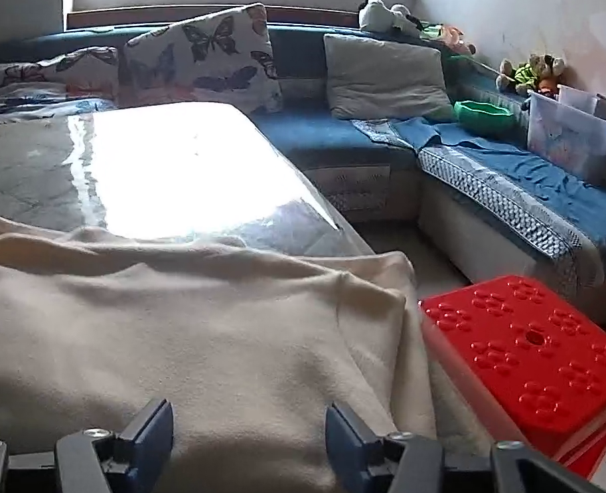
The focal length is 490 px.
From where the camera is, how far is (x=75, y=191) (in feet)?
1.240

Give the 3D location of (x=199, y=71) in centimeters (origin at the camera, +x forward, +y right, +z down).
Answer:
(186.5, -39.8, -70.7)

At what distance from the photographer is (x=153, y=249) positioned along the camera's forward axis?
255mm

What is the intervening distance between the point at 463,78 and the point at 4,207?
2.283 meters

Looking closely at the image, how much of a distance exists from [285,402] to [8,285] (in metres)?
0.148

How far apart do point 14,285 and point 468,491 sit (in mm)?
216

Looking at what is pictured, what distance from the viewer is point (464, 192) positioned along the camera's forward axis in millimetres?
1469

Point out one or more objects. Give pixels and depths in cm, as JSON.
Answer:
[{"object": "cream garment", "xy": [144, 339], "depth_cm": 19.1}, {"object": "red stool", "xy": [529, 346], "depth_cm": 55.4}]

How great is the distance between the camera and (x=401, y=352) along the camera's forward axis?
0.687 ft

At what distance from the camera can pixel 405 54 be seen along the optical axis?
209.6 cm

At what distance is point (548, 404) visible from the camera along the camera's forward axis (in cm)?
46.9

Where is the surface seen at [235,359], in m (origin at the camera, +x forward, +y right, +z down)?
(0.185, -0.026, 0.043)

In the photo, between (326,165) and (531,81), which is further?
(531,81)

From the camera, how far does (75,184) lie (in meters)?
0.392

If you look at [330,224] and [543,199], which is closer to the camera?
[330,224]

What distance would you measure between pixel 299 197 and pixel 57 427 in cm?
27.8

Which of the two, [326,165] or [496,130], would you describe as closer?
[326,165]

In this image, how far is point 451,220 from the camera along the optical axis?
62.33 inches
